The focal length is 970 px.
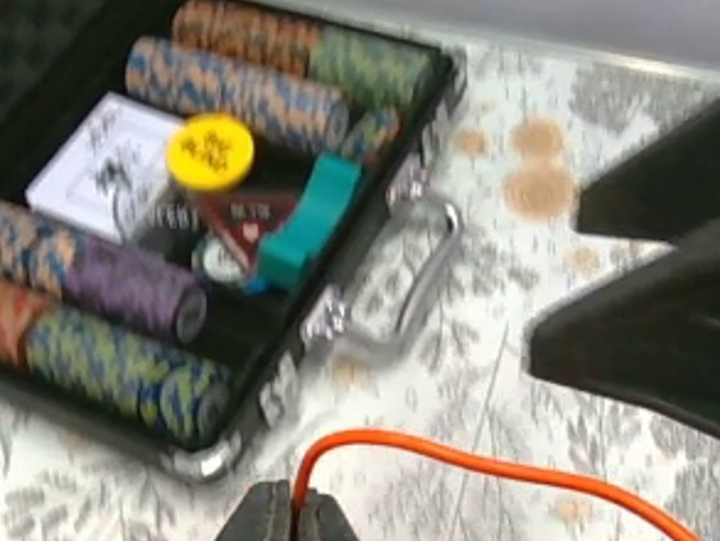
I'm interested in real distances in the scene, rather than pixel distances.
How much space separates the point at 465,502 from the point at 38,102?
34.3 centimetres

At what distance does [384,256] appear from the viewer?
0.54 m

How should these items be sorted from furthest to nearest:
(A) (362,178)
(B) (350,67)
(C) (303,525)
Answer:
(B) (350,67)
(A) (362,178)
(C) (303,525)

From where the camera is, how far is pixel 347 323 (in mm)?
479

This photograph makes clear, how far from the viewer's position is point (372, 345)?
1.579 ft

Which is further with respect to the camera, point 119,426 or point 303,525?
point 119,426

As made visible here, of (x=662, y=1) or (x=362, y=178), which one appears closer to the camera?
(x=362, y=178)

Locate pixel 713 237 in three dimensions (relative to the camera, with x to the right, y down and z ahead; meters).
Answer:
(0.064, -0.006, 0.179)

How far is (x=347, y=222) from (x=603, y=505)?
0.614 feet

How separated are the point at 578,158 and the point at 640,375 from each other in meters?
0.39

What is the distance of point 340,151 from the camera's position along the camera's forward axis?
557 millimetres

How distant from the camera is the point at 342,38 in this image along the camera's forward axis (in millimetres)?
579

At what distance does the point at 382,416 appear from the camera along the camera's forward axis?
0.47 metres

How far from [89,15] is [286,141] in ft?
0.53

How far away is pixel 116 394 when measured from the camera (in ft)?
1.47

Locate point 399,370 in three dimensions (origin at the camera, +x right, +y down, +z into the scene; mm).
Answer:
(20, 51, 491)

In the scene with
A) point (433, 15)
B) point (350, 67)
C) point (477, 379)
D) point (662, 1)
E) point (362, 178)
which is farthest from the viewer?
point (433, 15)

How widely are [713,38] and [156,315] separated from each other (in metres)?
0.39

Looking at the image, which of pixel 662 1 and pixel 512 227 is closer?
pixel 512 227

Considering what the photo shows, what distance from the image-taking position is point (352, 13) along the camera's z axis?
725mm

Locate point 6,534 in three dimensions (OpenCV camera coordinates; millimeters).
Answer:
(-173, 128, 450)

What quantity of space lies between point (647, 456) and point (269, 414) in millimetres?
179

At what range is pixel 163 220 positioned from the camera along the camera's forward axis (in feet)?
1.76
